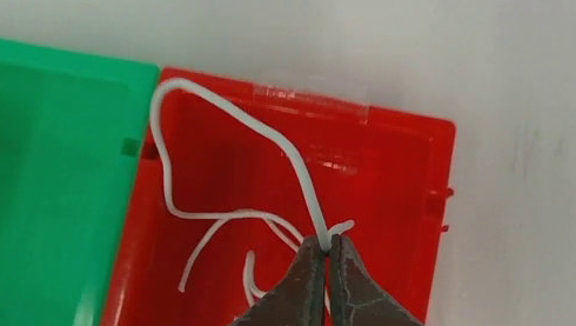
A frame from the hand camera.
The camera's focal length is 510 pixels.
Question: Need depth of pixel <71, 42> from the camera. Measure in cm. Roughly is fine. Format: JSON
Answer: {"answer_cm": 30}

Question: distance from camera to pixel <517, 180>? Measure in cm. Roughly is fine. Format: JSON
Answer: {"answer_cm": 26}

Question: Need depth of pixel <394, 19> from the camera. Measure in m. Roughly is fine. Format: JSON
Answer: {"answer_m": 0.29}

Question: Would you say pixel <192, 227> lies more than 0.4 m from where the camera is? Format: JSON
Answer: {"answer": false}

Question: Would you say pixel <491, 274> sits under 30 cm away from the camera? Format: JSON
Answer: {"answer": true}

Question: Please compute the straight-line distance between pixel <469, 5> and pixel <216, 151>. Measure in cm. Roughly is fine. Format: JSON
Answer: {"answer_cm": 16}

